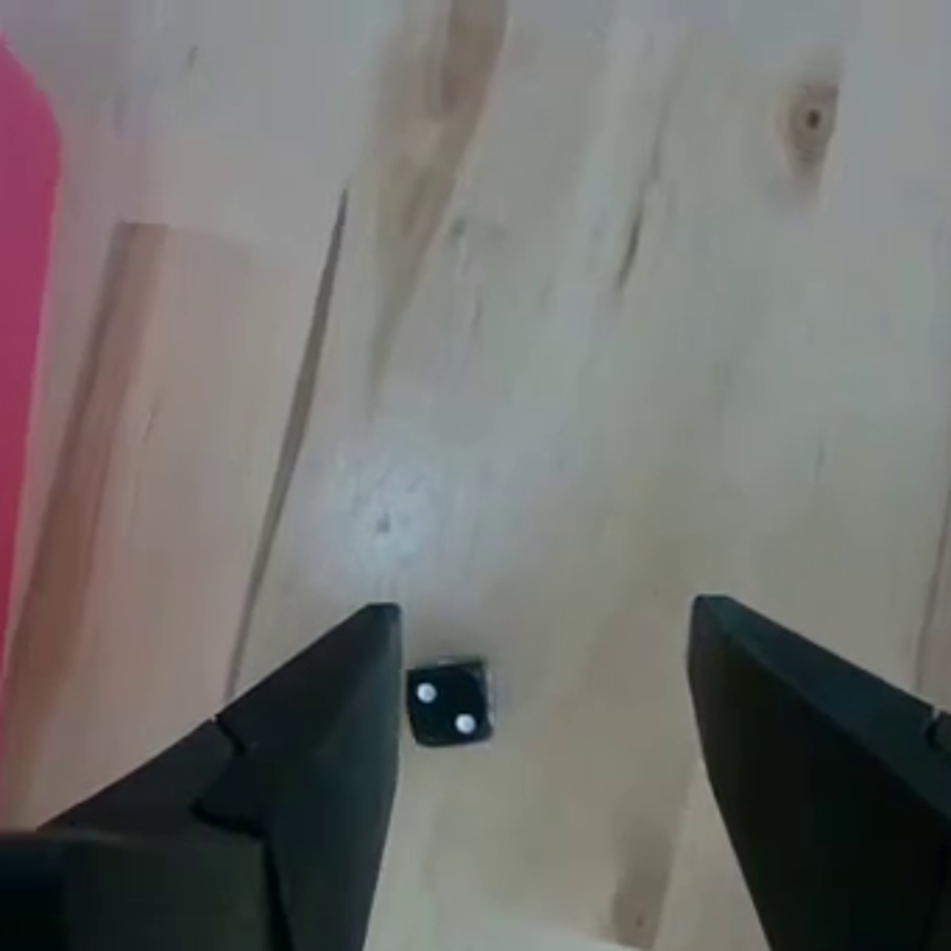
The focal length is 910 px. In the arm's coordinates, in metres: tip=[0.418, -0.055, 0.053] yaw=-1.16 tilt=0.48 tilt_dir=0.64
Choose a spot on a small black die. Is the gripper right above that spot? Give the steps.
Small black die: pixel (450, 706)
Where the gripper would land: (571, 634)
Gap right in the picture ~ -0.020 m
Gap up in the picture ~ -0.011 m
Picture right, in the arm's axes = (cos(yaw), sin(yaw)) = (cos(-1.16), sin(-1.16)) = (0.399, -0.917)
Picture up, in the arm's axes = (-sin(yaw), cos(yaw)) = (0.917, 0.399)
Move = gap right * picture right + gap up * picture up = -0.020 * (0.399, -0.917) + (-0.011) * (0.917, 0.399) = (-0.018, 0.014) m
Goal = tip + move = (0.418, -0.055) + (-0.018, 0.014) = (0.400, -0.041) m
Distance to move = sqrt((-0.018)**2 + 0.014**2) = 0.023 m
Lined up (within 0.02 m)? 0.023 >= 0.02, so no
